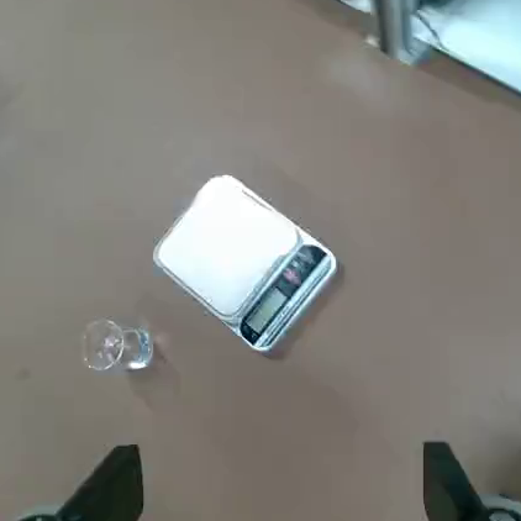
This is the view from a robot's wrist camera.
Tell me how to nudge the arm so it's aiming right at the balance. 6.2 centimeters to the left, then 1.6 centimeters up
